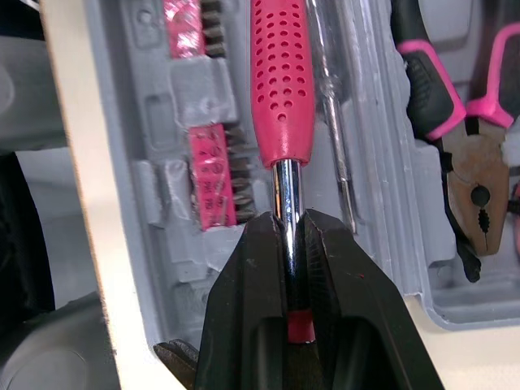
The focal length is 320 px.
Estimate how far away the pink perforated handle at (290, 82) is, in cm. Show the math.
True size: about 2.1 cm
Edge pixels: (251, 84), (313, 82)
Size in pixels = sqrt((313 - 251)^2 + (84 - 82)^2) = 62 px
Distance = focal length * true size / size in pixels = 320 * 2.1 / 62 = 10.8 cm
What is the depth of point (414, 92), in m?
0.140
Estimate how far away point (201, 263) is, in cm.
15.7
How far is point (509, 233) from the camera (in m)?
0.141
